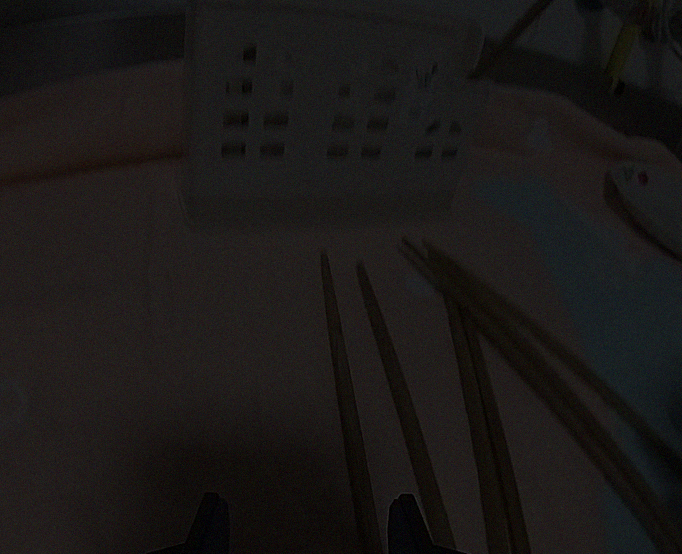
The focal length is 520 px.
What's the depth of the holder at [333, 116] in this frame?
approximately 28.8 centimetres
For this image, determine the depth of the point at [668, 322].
approximately 34.0 centimetres
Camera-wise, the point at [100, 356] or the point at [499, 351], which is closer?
the point at [100, 356]
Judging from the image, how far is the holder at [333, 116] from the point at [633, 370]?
approximately 23.7 centimetres
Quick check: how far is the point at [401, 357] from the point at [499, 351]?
approximately 5.9 centimetres
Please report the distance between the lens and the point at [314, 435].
approximately 20.8 centimetres
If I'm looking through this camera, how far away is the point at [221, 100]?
approximately 26.3 centimetres
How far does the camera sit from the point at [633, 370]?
approximately 28.5 centimetres
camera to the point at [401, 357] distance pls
approximately 25.4 centimetres
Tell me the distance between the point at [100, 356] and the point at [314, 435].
approximately 10.5 centimetres
